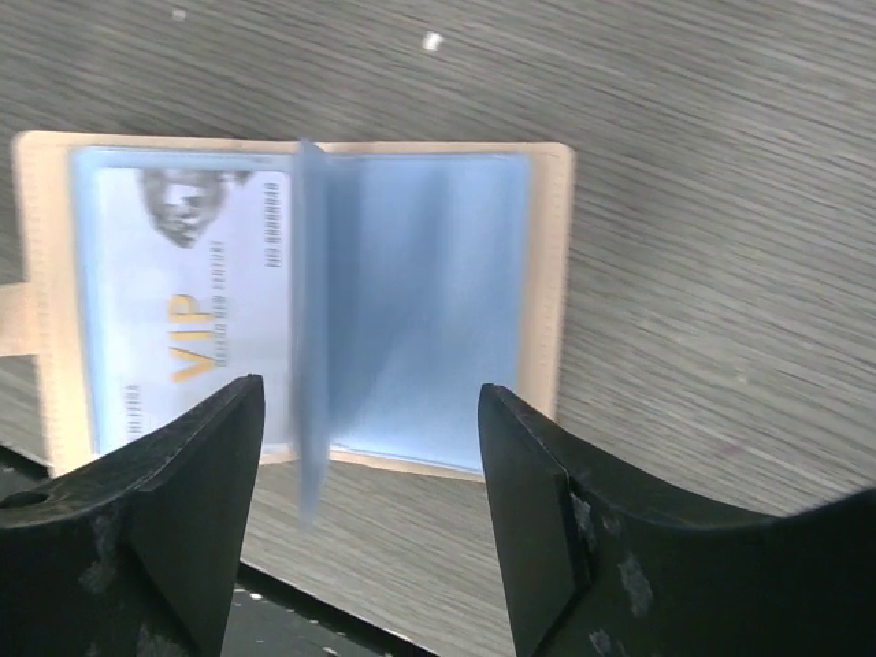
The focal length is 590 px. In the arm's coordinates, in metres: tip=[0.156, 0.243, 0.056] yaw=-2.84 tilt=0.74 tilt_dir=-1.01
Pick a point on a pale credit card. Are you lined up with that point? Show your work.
Pale credit card: at (186, 226)
Where the gripper would land if it went straight down: (396, 363)
Gap right in the image ≈ -0.054 m
Gap up in the image ≈ 0.043 m
Image right, in the arm's axes = (cos(yaw), sin(yaw)) = (cos(-2.84), sin(-2.84)) = (-0.955, -0.297)
Image up, in the arm's axes = (-sin(yaw), cos(yaw)) = (0.297, -0.955)
Move = gap right × image right + gap up × image up = -0.054 × (-0.955, -0.297) + 0.043 × (0.297, -0.955) = (0.064, -0.025) m
Target = tip + move = (0.156, 0.243) + (0.064, -0.025) = (0.220, 0.218) m
Distance to move = √(0.064² + (-0.025)²) = 0.069 m
Lined up (within 0.02 m)? 0.069 ≥ 0.02, so no
